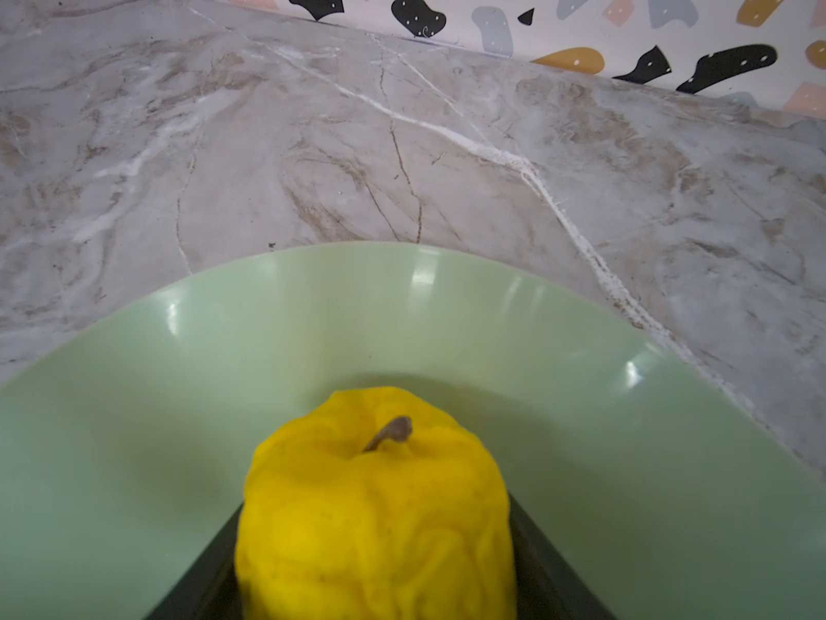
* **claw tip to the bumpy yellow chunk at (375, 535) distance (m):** 0.038
